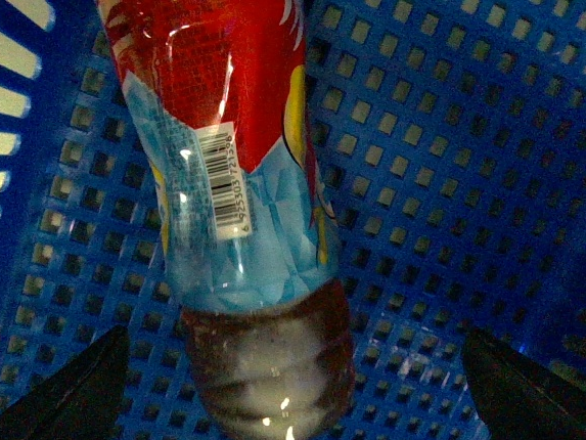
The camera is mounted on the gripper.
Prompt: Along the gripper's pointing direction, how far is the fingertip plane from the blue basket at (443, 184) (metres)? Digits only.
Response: 0.102

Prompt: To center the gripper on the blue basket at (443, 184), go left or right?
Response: right

